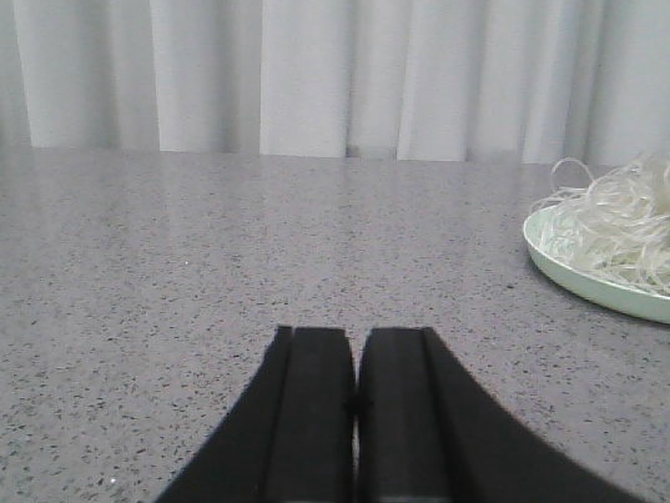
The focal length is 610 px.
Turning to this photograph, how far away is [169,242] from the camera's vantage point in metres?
0.453

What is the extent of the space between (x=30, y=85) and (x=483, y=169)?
20.32 inches

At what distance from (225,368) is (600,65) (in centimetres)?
59.7

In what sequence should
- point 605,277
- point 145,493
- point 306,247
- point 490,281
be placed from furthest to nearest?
point 306,247 → point 490,281 → point 605,277 → point 145,493

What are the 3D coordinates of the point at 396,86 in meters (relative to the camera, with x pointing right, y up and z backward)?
(0.071, 0.190, -0.699)

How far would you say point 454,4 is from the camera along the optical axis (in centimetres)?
64.2

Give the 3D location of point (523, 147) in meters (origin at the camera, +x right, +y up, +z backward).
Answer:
(0.221, 0.122, -0.708)

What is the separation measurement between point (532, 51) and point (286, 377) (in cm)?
66.0

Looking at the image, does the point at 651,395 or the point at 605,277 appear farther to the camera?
the point at 605,277

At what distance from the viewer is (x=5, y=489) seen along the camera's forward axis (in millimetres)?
228

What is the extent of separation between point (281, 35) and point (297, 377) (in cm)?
62.2

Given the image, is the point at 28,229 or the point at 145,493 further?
the point at 28,229

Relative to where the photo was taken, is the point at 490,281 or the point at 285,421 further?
the point at 490,281

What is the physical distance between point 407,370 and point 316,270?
1.011ft

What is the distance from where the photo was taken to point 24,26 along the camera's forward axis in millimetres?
674

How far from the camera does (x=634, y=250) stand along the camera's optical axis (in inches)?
13.73

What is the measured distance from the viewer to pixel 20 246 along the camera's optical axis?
0.445 meters

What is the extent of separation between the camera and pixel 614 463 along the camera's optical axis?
9.43 inches

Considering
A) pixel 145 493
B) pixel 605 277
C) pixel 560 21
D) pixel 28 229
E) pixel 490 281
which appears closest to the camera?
pixel 145 493

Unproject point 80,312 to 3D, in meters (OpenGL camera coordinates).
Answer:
(-0.142, -0.034, -0.352)

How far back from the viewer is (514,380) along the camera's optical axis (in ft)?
0.957

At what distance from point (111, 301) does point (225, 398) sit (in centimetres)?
12.5

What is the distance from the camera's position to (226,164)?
0.675 m
